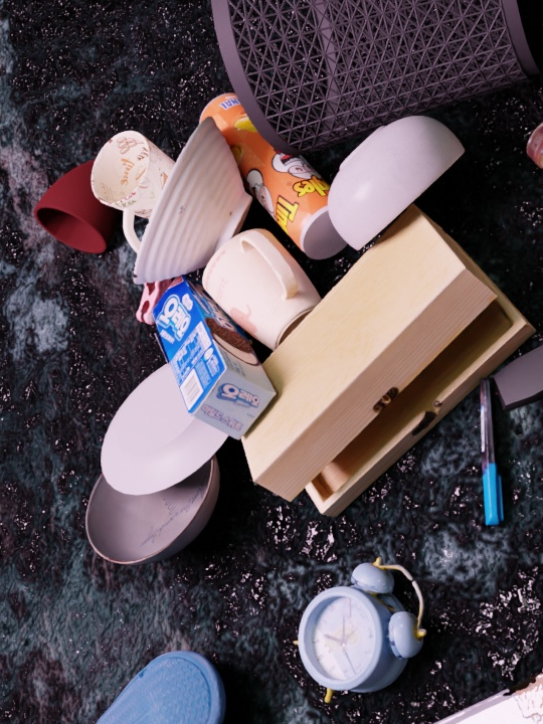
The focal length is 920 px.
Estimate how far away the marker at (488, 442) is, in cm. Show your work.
Opposite edges: (483, 378), (494, 525)
Real size across the line of sight ≈ 12.2 cm
Size in the image = √((494 − 483)² + (525 − 378)²) = 147 px
Distance = focal length × real size / size in the image = 920 × 12.2 / 147 = 76.4 cm
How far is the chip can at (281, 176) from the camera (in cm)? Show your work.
Opposite edges: (210, 100), (343, 249)
Real size across the line of sight ≈ 20.1 cm
Size in the image = √((343 − 210)² + (249 − 100)²) = 200 px
Distance = focal length × real size / size in the image = 920 × 20.1 / 200 = 92.5 cm
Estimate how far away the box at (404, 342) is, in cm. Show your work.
Opposite edges: (254, 482), (475, 263)
Real size across the line of sight ≈ 27.4 cm
Size in the image = √((475 − 254)² + (482 − 263)²) = 311 px
Distance = focal length × real size / size in the image = 920 × 27.4 / 311 = 81.1 cm
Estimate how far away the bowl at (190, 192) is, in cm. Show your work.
Opposite edges: (215, 122), (138, 284)
Real size across the line of sight ≈ 17.5 cm
Size in the image = √((215 − 138)² + (284 − 122)²) = 179 px
Distance = focal length × real size / size in the image = 920 × 17.5 / 179 = 89.9 cm
